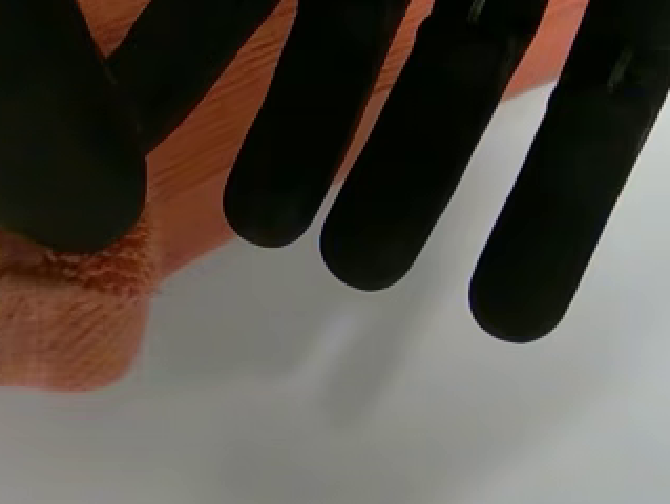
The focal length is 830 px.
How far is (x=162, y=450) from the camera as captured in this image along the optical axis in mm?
204

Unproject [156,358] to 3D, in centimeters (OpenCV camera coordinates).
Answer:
(-4.5, 2.7, 20.5)

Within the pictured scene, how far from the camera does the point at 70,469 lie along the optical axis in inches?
7.79

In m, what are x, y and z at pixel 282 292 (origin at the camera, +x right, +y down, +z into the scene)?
(-0.014, 0.011, 0.214)

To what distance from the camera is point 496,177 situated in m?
0.230

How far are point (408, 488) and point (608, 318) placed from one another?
0.074m

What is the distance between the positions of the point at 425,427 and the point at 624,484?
0.062 metres

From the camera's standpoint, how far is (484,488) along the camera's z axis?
225mm

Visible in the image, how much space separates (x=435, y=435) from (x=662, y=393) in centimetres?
6.9

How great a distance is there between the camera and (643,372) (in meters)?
0.241

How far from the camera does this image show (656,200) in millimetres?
246

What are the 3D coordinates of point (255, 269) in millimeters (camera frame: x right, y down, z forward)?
(-21, 5, 213)

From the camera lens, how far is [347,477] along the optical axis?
0.708ft

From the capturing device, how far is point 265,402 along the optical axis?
21.1 centimetres

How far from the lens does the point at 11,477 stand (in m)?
0.194
